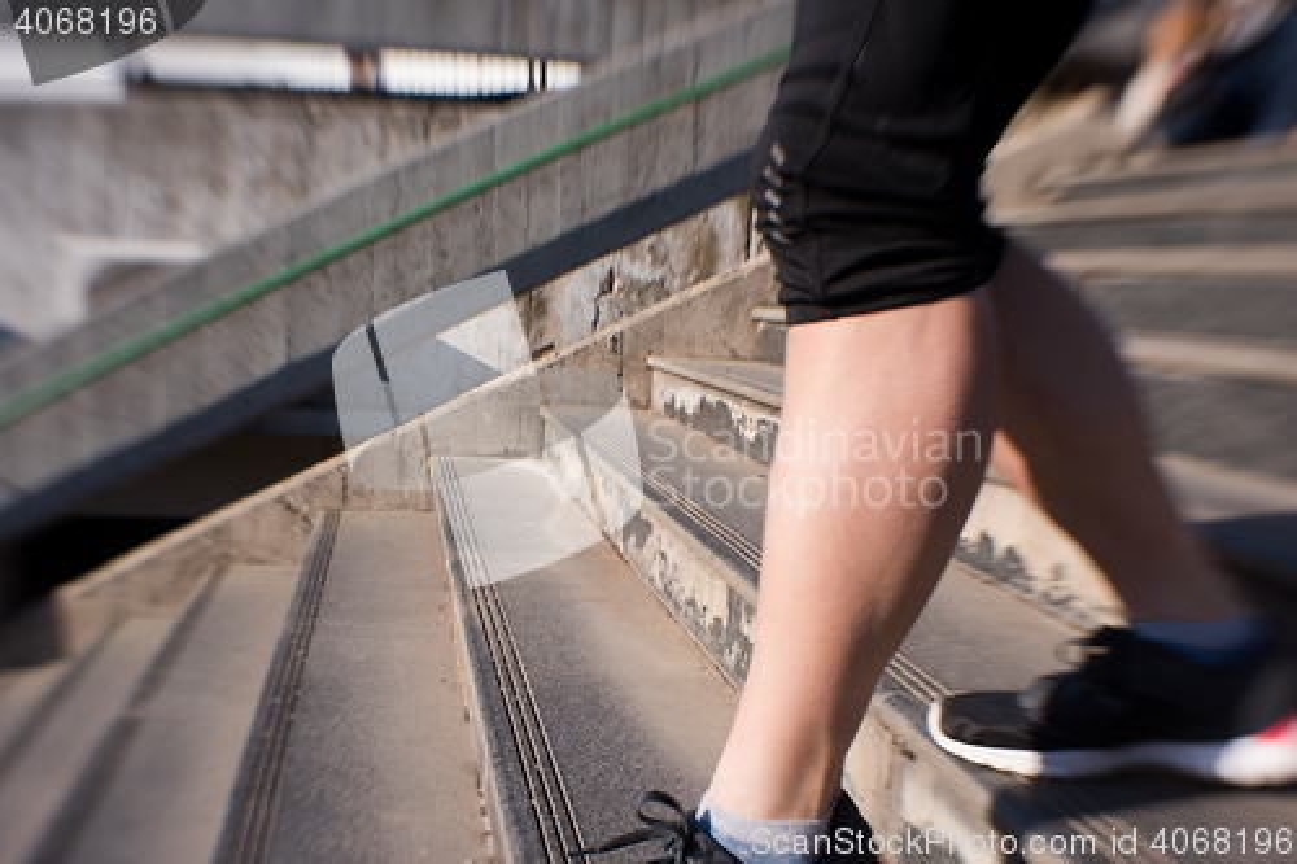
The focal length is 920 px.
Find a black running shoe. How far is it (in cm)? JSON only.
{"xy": [712, 852], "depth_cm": 56.6}
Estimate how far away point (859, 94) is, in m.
0.515
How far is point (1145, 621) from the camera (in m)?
0.634
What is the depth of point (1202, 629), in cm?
62.0
